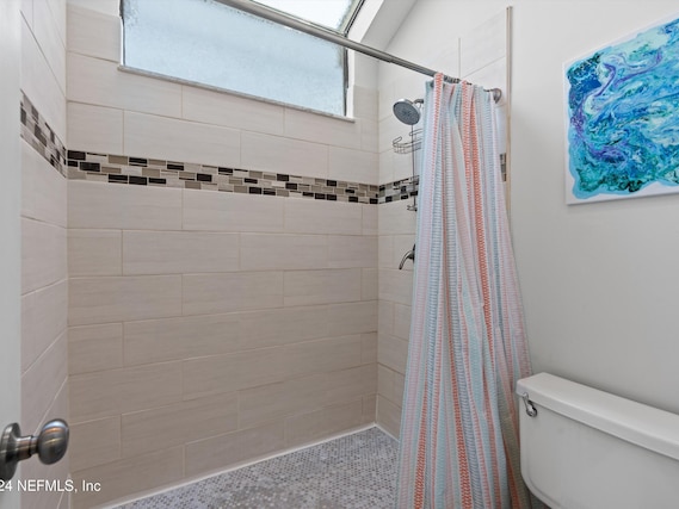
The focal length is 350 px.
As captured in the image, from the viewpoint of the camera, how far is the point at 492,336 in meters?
1.27

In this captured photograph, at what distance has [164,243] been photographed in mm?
1618

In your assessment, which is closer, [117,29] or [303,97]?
[117,29]

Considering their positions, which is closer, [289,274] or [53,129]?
[53,129]

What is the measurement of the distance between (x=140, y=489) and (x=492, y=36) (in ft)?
8.38

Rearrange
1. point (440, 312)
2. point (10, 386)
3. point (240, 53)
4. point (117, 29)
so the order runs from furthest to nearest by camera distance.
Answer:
point (240, 53), point (117, 29), point (440, 312), point (10, 386)

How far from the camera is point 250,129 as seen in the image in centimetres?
179

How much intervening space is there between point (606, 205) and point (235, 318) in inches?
64.1

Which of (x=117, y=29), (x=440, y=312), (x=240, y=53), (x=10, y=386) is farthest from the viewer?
(x=240, y=53)

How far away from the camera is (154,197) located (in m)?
1.60

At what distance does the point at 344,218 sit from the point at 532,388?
1.29m

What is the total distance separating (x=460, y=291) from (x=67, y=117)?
1.69 metres

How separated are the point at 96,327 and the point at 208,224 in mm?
631

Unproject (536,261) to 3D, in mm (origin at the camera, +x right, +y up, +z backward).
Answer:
(774, -28, -1343)

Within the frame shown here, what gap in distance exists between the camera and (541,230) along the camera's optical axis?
132cm

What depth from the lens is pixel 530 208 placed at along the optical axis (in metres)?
1.36

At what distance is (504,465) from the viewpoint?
4.00ft

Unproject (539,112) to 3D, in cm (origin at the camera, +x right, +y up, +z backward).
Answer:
(78, 55, -132)

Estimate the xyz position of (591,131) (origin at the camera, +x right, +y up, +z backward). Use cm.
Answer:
(86, 42, -116)

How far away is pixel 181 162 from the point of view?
165 centimetres

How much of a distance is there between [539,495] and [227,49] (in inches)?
91.6

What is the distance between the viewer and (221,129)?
1729mm

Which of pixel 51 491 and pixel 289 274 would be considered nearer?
pixel 51 491
